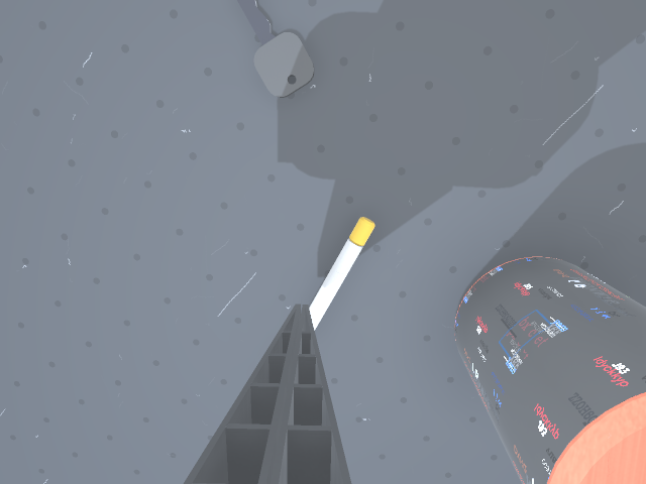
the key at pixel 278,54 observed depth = 18.1 cm
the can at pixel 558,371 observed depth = 12.2 cm
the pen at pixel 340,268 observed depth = 19.9 cm
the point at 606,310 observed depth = 13.7 cm
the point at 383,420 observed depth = 23.0 cm
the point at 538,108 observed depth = 18.2 cm
